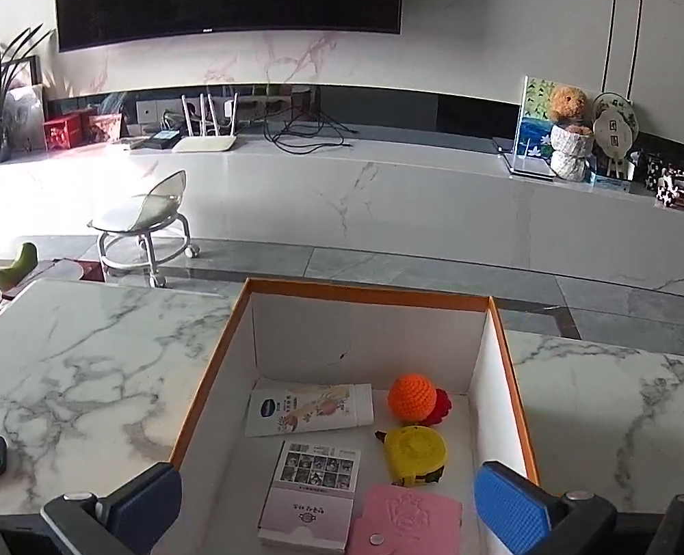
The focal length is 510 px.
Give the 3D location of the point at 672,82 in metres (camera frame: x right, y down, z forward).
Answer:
(1.159, -0.738, 1.445)

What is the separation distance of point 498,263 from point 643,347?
547 mm

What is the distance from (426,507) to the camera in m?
0.34

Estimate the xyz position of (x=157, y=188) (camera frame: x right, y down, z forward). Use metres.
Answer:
(-0.511, -0.261, 1.356)

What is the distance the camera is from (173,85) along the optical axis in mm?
1724

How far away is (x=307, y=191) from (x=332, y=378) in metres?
1.17

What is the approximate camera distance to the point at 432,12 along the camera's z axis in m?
1.50

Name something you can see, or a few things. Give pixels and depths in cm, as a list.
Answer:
- pink snap wallet (404,548): 31.4 cm
- white tube (308,411): 43.5 cm
- white marble counter (76,363): 50.8 cm
- small printed card box (312,497): 34.6 cm
- yellow tape measure (414,452): 39.4 cm
- orange crocheted ball (414,398): 42.3 cm

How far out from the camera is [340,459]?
1.244ft

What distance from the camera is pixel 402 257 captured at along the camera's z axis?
164.1 cm

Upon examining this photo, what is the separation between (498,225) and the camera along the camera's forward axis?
5.106 ft

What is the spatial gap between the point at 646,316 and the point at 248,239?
4.366 ft

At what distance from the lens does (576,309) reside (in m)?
1.43

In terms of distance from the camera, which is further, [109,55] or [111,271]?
[109,55]

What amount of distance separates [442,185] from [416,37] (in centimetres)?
52.1

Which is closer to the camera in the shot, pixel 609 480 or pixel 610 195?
pixel 609 480

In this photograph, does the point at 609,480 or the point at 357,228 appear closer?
the point at 609,480

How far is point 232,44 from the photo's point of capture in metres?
1.62
